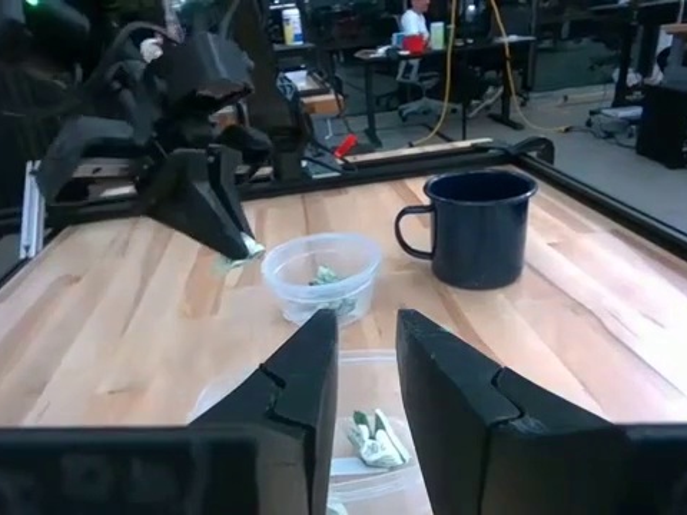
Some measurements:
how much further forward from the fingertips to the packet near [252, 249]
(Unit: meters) about 0.199 m
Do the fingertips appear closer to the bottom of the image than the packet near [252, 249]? yes
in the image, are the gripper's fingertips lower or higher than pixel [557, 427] higher
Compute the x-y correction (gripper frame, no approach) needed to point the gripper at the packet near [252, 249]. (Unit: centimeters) left by 6.5 cm / down by 4.9 cm
